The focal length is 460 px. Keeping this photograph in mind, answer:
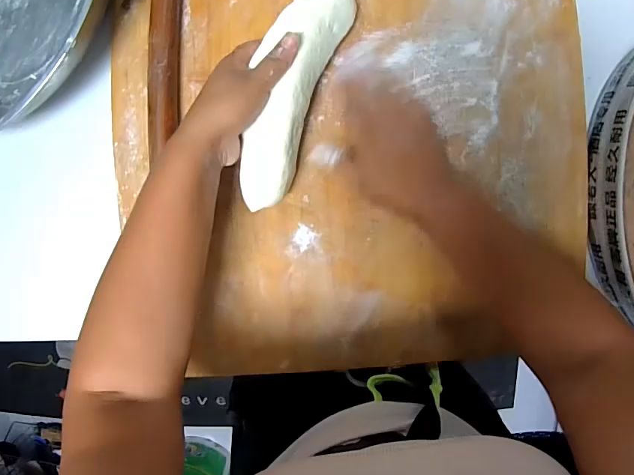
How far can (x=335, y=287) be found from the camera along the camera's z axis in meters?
0.464

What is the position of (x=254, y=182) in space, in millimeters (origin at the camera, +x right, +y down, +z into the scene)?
(-54, -47, 396)

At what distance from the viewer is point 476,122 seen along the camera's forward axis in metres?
0.436

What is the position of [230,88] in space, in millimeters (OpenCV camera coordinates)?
(-68, -115, 342)

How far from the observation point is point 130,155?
0.445 meters

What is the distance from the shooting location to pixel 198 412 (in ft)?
4.461

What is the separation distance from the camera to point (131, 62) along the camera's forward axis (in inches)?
16.89

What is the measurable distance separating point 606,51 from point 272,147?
40.4 centimetres

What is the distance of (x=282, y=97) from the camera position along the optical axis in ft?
1.213

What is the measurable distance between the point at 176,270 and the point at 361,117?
21.6 cm

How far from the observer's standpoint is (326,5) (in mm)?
374

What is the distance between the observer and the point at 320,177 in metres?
0.447

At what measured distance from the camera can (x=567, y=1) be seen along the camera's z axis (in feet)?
1.344

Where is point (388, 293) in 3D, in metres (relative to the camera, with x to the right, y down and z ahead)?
(0.072, 0.057, 0.464)

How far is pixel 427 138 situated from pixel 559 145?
15.9 centimetres
